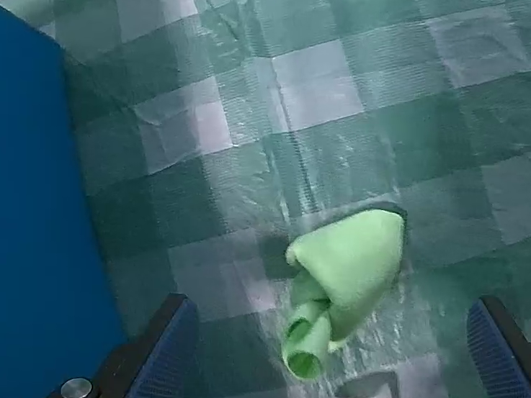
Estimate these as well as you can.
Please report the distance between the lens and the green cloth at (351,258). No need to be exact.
127mm
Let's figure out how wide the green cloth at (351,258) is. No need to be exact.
31mm
